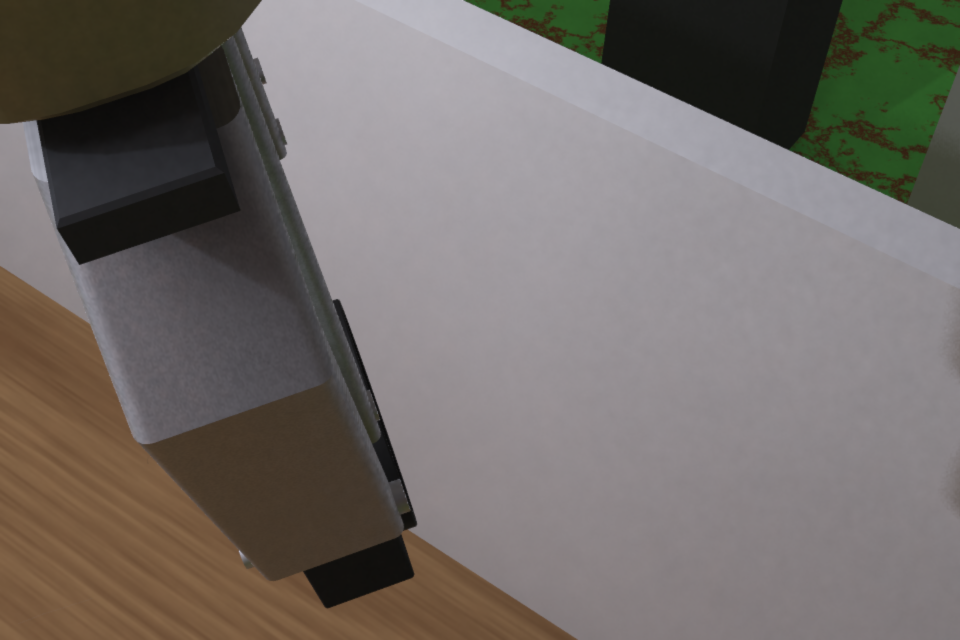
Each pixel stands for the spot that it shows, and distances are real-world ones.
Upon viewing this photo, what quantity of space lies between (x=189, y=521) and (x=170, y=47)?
0.489m

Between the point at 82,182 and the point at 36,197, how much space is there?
0.516 metres

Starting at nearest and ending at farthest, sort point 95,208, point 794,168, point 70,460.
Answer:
point 95,208 → point 794,168 → point 70,460

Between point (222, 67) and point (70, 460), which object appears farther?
point (70, 460)

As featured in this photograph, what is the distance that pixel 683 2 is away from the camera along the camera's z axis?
157.7 cm

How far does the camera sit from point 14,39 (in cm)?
10.4

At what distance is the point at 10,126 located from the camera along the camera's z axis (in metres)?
0.575

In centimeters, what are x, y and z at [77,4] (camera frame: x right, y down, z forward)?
(-3.0, -2.4, 10.3)

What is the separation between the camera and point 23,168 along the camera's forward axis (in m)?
0.591

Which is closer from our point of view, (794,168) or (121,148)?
(121,148)

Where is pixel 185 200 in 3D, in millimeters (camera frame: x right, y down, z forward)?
(-24, -10, 113)

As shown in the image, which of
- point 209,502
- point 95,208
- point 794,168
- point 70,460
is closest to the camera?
point 95,208

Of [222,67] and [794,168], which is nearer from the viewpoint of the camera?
[222,67]

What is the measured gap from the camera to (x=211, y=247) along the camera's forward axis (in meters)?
0.124

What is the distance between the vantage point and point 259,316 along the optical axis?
125mm

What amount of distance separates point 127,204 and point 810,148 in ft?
5.862

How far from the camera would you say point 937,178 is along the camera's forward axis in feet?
4.916

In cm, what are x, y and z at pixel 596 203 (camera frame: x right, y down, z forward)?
(3.3, -3.3, 38.7)

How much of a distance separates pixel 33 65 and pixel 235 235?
0.025 metres

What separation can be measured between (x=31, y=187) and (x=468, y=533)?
0.245 metres

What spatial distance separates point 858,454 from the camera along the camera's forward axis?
1.262 feet

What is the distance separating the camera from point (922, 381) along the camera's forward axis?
0.354 metres
